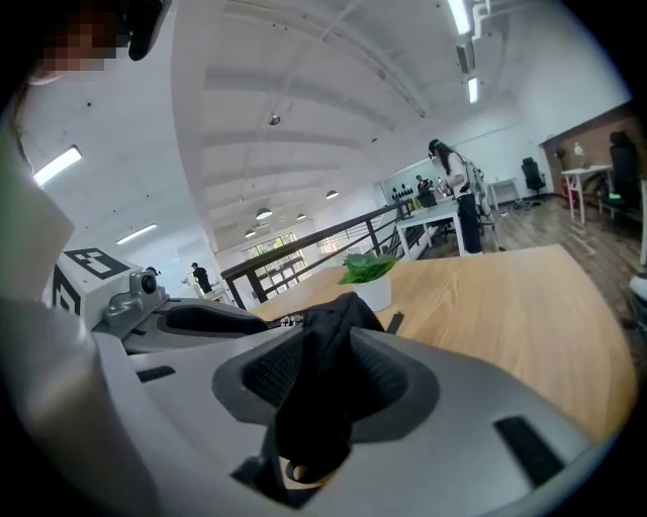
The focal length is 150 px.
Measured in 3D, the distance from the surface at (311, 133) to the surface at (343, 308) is 4.70 metres.
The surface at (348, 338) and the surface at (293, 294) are 0.73 metres apart.
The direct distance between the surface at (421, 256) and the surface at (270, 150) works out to 4.35 metres.
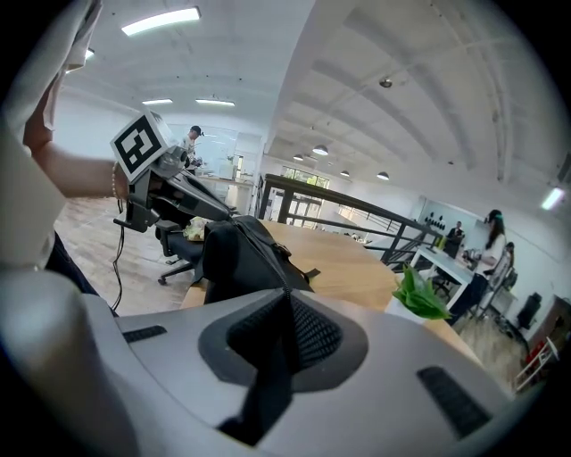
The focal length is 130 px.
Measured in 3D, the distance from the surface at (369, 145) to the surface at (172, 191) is 6.03 metres.
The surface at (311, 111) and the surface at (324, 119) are 0.51 metres apart.
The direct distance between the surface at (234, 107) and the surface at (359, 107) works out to 3.98 metres.
